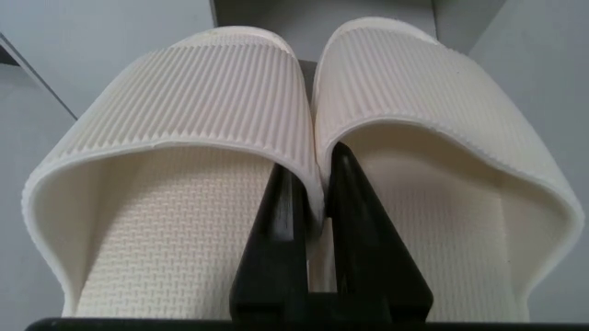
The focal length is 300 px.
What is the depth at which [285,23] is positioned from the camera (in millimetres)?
426

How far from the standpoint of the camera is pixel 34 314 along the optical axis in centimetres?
47.9
